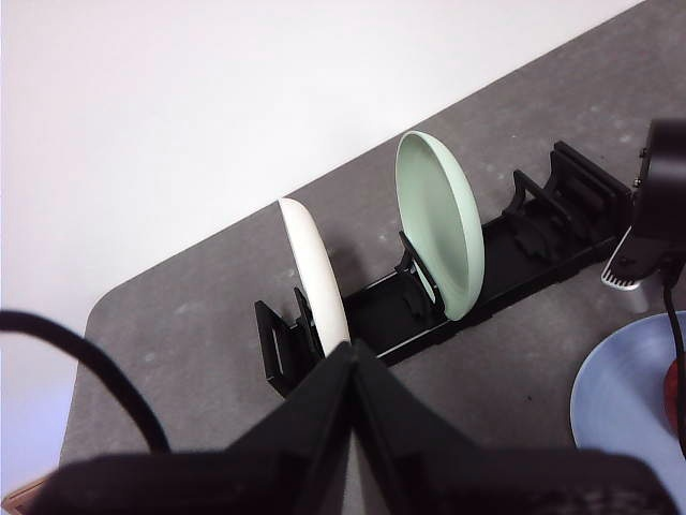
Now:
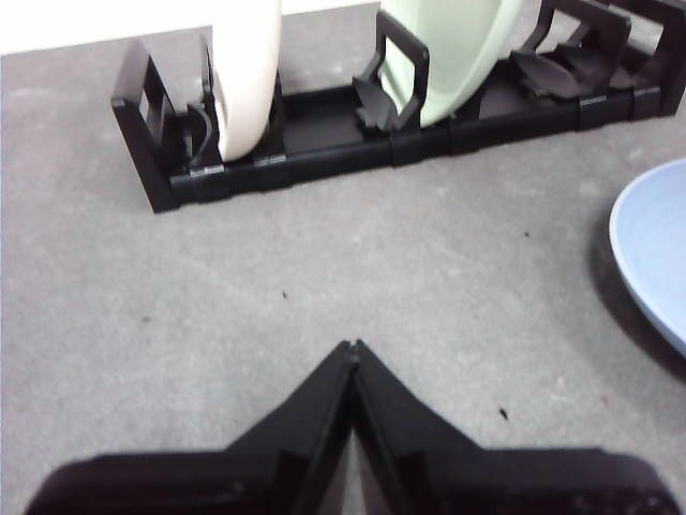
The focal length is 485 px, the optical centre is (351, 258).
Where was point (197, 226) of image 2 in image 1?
hidden
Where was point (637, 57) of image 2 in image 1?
[593, 212]
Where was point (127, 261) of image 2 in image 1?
hidden
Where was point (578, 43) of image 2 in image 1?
[552, 192]
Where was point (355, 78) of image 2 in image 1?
[397, 267]
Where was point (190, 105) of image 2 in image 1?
[298, 322]
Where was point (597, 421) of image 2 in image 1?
out of view
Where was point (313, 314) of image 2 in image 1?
hidden
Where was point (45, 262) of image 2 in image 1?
hidden
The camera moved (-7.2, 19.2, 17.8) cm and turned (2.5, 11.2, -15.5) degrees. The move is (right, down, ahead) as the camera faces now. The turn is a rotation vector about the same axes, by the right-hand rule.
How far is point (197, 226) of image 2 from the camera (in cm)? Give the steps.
In image 1: hidden, so can't triangulate
Estimated depth ≈ 31.8 cm
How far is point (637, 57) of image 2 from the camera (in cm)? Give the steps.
In image 1: (593, 212)
Lens distortion: small
Corrected for the turn = (593, 212) rotated by (-2.5, -11.2, 15.5) degrees = (485, 285)
Parallax in y = 285 - 57 = 228 px
Pixels from centre = 285 - 258 = 27 px
Depth = (focal length × move down - pixels from centre × move ahead) / parallax = (485 × 19.2 - 27 × 17.8) / 228 = (9312 - 480.6) / 228 = 8831.4 / 228 = 38.7 cm
